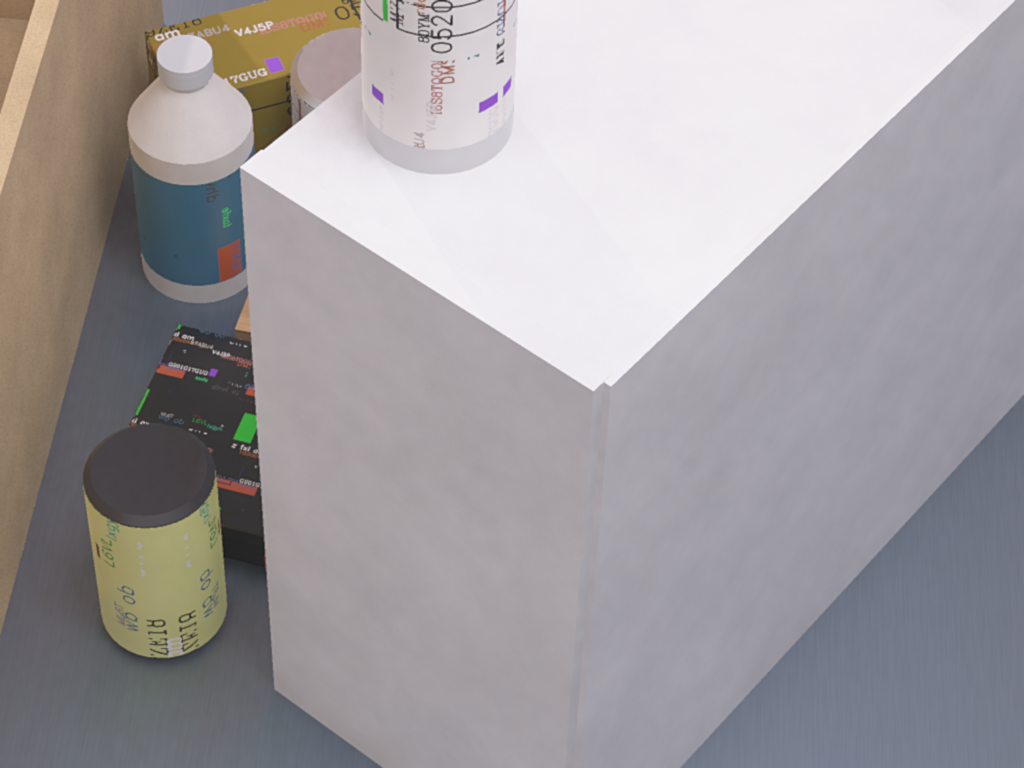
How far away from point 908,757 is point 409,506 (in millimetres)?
348

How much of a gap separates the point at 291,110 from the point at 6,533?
337 millimetres

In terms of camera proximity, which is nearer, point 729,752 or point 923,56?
point 923,56

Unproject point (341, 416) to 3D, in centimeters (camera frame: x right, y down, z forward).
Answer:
(-7.5, 1.4, 127.6)

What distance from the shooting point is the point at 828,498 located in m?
1.443

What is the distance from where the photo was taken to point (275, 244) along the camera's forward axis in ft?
4.012

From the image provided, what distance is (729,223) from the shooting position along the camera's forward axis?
1191 mm

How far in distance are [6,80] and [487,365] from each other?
0.704 m

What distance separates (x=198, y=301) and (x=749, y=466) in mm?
464

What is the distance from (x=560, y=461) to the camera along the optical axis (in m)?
1.178

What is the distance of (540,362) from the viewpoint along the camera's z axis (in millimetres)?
1143

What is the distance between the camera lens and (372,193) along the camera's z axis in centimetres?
119.6

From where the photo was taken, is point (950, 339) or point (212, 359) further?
point (212, 359)

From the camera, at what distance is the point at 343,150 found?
3.975 feet

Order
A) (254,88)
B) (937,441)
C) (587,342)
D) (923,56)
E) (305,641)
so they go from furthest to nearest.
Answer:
(254,88), (937,441), (305,641), (923,56), (587,342)

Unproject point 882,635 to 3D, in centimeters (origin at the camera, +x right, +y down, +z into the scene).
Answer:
(19.7, 13.4, 153.4)

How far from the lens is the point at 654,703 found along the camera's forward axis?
138.8 centimetres

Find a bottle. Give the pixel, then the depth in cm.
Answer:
(190, 175), 159.0 cm
